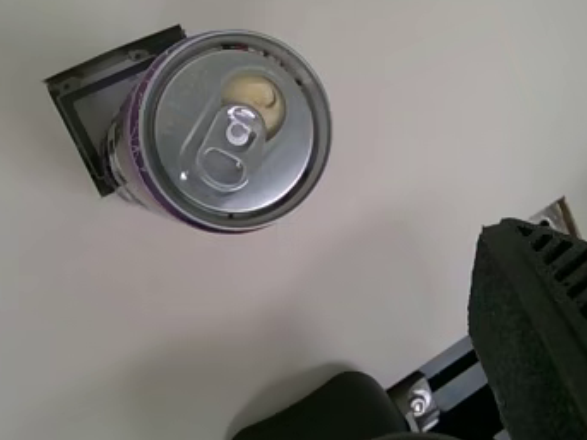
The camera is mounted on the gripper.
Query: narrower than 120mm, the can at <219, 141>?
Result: yes
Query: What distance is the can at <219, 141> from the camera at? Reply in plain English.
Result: The depth at the can at <219, 141> is 178mm.
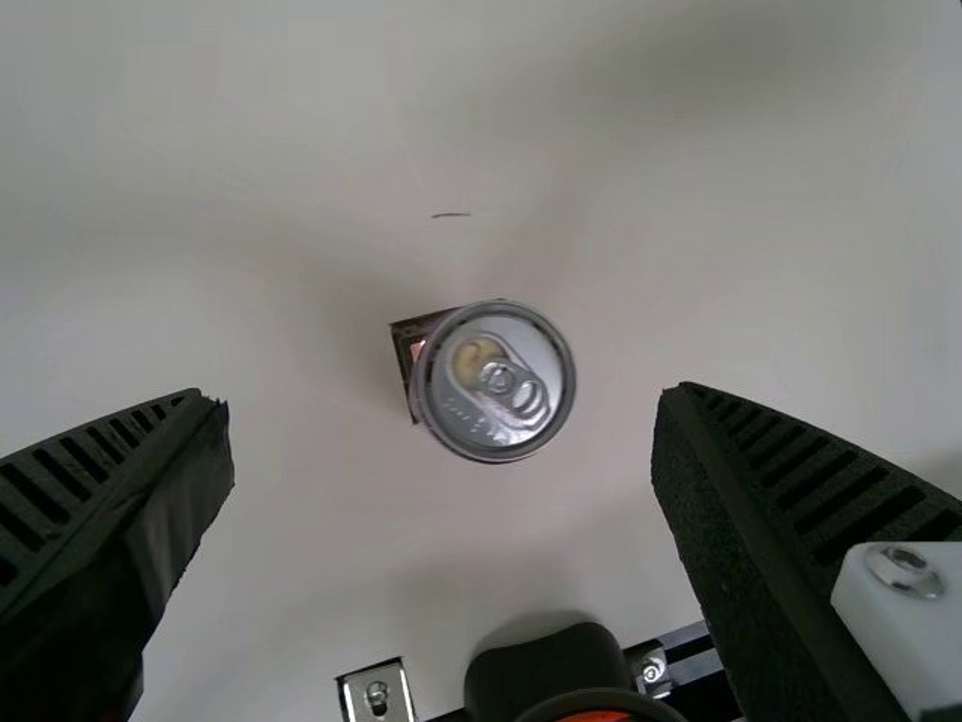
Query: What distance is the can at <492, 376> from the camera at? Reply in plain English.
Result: The depth at the can at <492, 376> is 198mm.
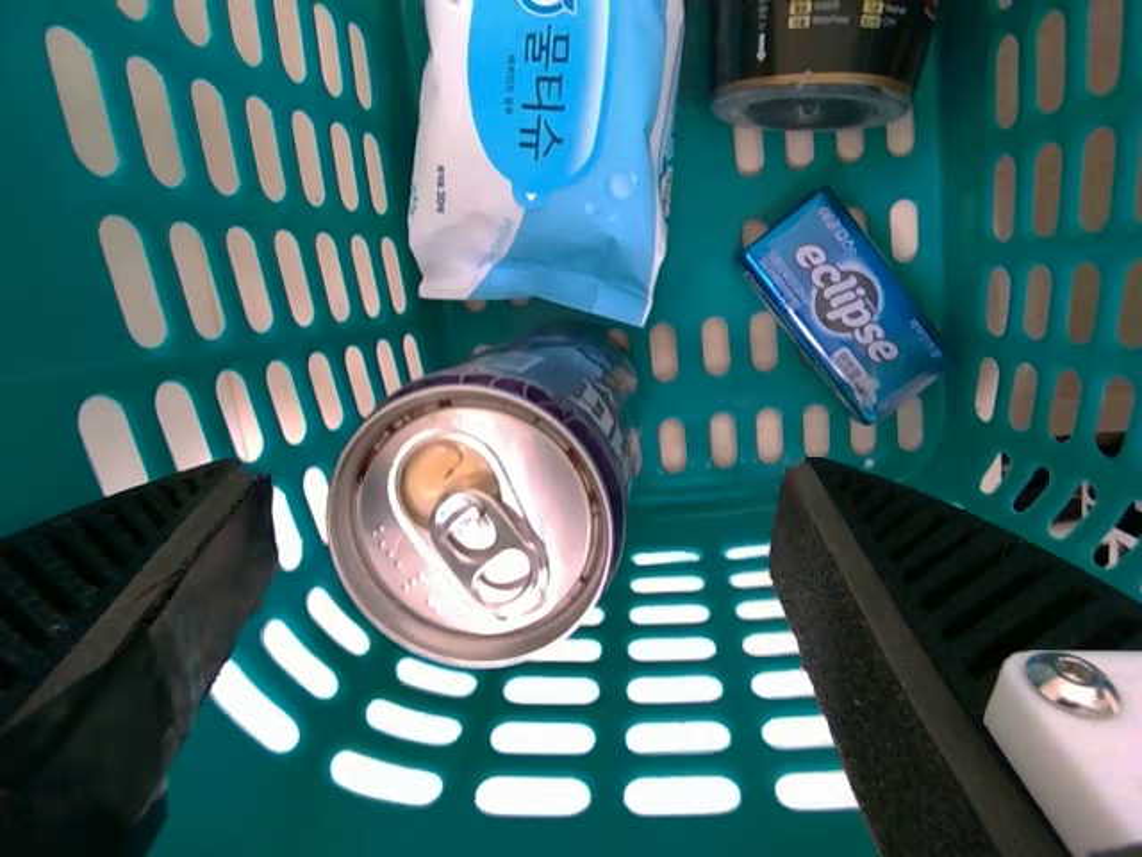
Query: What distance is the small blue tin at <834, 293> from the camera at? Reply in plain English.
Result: The depth at the small blue tin at <834, 293> is 236mm.
